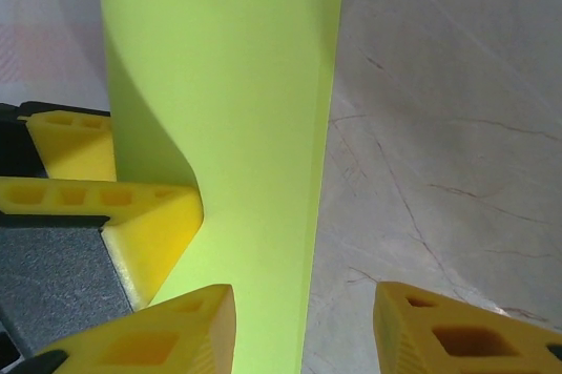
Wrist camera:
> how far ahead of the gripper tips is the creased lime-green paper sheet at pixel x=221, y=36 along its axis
5.8 cm
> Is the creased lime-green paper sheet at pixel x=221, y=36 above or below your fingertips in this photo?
above
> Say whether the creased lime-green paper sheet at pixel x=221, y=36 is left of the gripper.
yes
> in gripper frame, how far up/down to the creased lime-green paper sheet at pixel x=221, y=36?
up 4.9 cm
